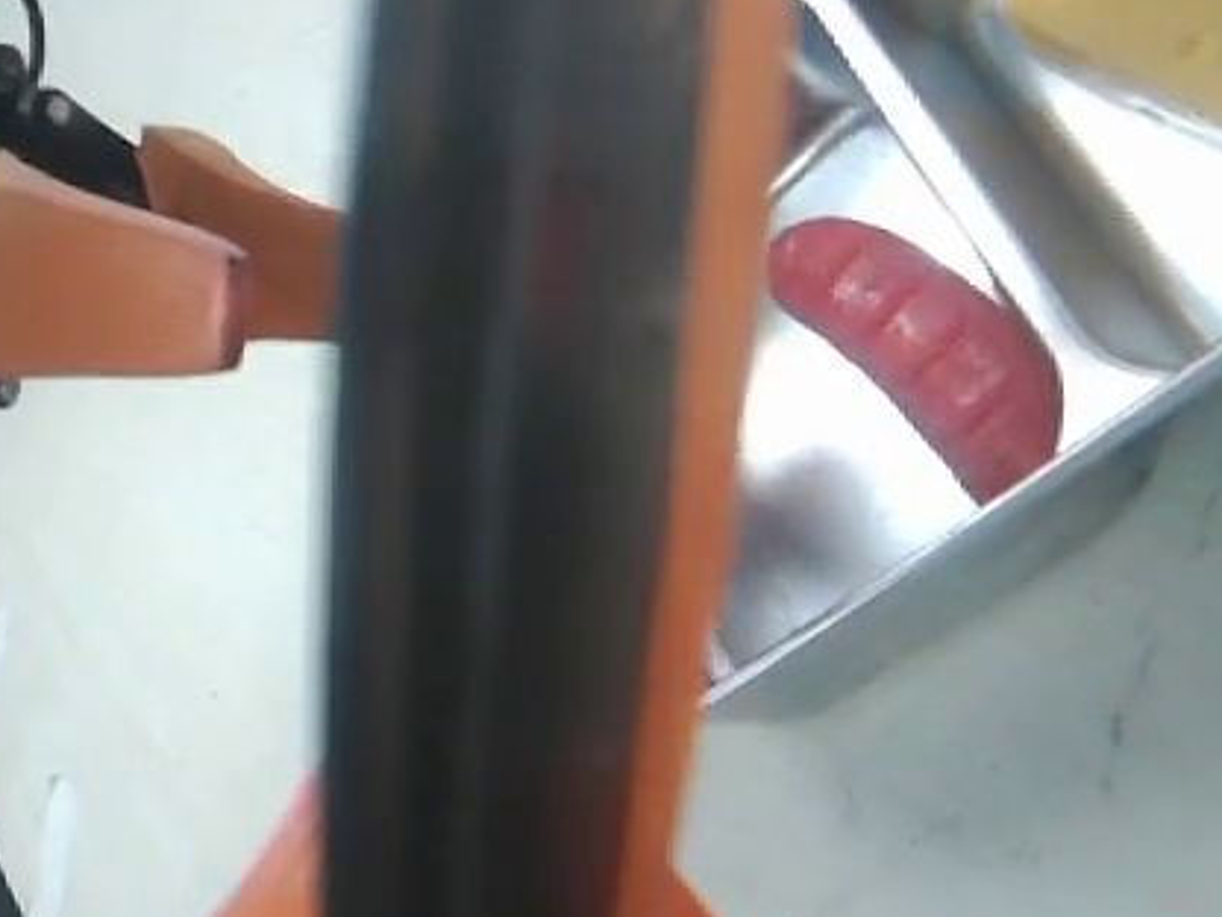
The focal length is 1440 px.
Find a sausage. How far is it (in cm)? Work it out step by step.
Location: (956, 357)
Endpoints: (812, 222), (1051, 461)
Size in pixels = sqrt((1051 - 812)^2 + (461 - 222)^2) = 338 px
Real size ≈ 7.0 cm
Depth = focal length * real size / size in pixels = 1440 * 7.0 / 338 = 29.8 cm
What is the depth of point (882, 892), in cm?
30.4
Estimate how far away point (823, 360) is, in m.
0.34
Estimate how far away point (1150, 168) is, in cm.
29.6
